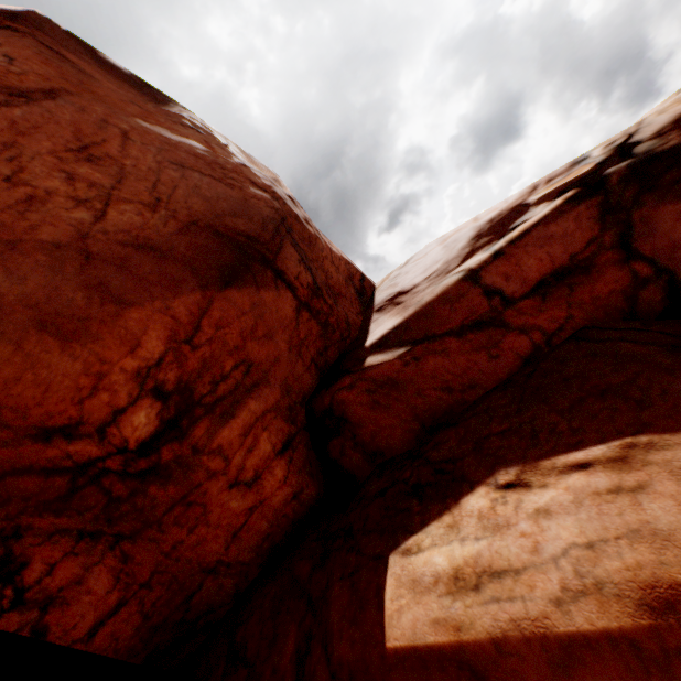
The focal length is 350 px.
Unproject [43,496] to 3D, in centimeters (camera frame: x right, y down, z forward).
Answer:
(-386, 202, 463)

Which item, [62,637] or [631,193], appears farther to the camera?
[631,193]

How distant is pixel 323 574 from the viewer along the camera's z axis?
194 inches

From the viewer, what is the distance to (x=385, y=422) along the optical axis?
6.26 metres

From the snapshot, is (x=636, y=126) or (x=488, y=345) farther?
(x=636, y=126)

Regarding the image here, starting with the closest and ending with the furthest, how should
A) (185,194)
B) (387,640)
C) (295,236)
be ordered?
(387,640), (185,194), (295,236)

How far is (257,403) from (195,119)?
723cm

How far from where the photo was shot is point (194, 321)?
17.4 ft

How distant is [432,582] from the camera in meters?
3.92

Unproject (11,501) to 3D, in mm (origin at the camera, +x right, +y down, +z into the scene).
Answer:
(-4131, 2025, 4483)

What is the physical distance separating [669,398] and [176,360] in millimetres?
6429

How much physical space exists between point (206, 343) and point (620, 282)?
23.1 feet

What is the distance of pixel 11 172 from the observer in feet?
16.3

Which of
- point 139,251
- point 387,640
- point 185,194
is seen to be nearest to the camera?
point 387,640

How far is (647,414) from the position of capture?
4.31 m

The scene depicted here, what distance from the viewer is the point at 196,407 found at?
16.9 feet

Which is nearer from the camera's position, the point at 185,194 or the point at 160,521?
the point at 160,521

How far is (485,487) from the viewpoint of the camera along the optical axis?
15.1 ft

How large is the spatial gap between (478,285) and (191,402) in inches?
224

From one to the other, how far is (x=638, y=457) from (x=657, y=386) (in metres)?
1.21

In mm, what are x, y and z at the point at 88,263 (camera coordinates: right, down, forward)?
(-3430, -1046, 4813)

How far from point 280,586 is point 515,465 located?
12.4 ft

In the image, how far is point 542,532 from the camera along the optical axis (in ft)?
12.5
